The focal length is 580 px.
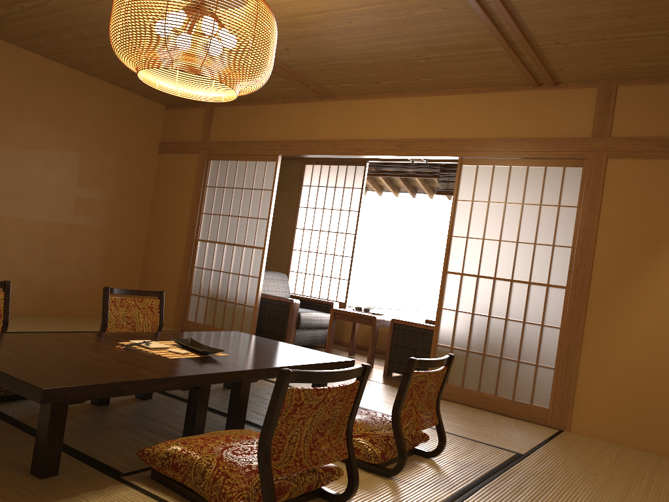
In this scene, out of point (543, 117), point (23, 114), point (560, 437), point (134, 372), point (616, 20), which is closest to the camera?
point (134, 372)

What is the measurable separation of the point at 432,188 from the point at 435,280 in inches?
195

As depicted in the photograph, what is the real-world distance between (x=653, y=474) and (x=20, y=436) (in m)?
3.27

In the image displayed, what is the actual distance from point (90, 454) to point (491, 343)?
17.7 feet

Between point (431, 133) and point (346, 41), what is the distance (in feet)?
3.76

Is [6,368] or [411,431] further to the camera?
[411,431]

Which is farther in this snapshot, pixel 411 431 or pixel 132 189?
pixel 132 189

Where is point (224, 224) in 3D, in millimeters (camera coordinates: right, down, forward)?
(-1860, -643, 9788)

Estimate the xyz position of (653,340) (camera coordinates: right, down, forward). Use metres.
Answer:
(2.11, 0.51, 3.83)

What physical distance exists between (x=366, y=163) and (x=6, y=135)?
3.87 m

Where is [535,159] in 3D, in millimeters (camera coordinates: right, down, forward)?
(1521, -778, 4386)

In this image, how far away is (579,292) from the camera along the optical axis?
13.4 feet

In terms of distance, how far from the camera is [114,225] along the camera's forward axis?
20.9 feet

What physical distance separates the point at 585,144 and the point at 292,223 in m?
4.29

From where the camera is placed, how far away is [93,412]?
2.92 meters

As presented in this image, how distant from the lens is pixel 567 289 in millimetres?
4164

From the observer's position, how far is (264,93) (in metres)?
5.69

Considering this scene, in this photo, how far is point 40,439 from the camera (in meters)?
2.06

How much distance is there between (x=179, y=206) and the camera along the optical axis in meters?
6.47

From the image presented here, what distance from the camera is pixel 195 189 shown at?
20.8 feet

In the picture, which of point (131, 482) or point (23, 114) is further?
point (23, 114)

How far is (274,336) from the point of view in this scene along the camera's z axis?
6009 mm

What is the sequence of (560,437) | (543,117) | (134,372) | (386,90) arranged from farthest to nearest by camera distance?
(386,90)
(543,117)
(560,437)
(134,372)
